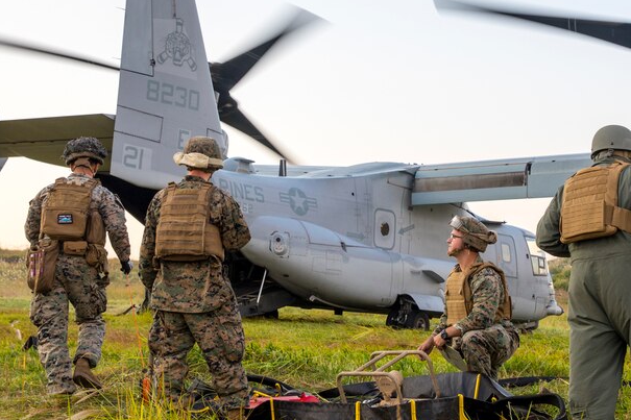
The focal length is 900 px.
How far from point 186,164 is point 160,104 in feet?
22.3

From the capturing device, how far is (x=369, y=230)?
1736cm

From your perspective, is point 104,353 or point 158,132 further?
point 158,132

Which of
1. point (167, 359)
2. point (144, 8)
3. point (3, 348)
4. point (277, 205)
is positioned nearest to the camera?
point (167, 359)

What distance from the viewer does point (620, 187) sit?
5.15 meters

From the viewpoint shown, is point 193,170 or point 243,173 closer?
point 193,170

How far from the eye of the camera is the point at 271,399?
579 centimetres

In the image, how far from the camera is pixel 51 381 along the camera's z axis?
23.5ft

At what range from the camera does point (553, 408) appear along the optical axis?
20.7 ft

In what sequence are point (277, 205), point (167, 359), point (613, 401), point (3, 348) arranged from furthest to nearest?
point (277, 205) > point (3, 348) > point (167, 359) > point (613, 401)

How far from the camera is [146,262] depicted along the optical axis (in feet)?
21.7

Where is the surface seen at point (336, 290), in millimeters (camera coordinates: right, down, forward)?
(385, 1434, 16143)

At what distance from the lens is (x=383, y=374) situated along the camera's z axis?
562 cm

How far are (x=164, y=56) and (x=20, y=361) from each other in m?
5.67

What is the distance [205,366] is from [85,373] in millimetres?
1701

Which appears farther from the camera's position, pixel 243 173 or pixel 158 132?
pixel 243 173

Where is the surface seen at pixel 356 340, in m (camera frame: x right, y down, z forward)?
(0.61, 1.94, 13.43)

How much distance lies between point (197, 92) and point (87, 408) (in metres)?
7.68

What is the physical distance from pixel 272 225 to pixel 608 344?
10561mm

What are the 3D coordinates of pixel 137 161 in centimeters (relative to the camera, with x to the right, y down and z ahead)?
(-252, -70, 1307)

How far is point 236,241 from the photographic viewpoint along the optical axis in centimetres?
657

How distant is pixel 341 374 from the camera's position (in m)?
5.83

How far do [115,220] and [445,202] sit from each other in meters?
10.8
